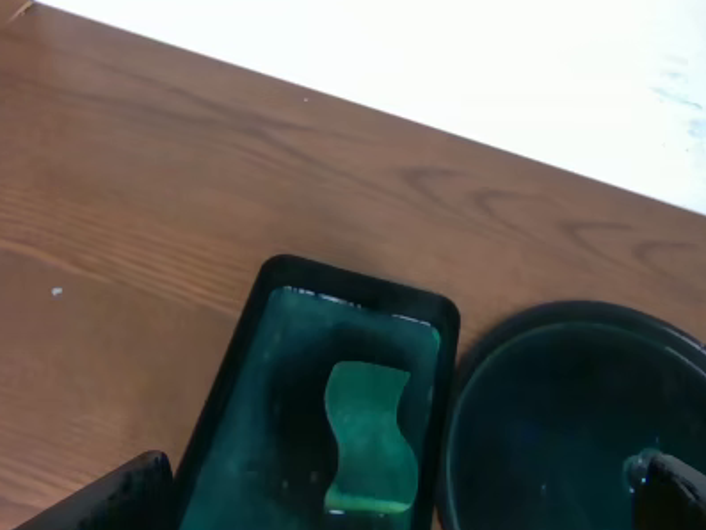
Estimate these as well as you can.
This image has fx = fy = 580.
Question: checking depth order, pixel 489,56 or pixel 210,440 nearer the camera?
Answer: Pixel 210,440

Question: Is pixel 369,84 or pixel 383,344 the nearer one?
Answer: Pixel 383,344

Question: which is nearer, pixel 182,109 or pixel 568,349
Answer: Pixel 568,349

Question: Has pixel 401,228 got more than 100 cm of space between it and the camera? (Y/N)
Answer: N

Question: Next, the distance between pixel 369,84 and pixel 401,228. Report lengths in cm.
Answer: 19.7 cm

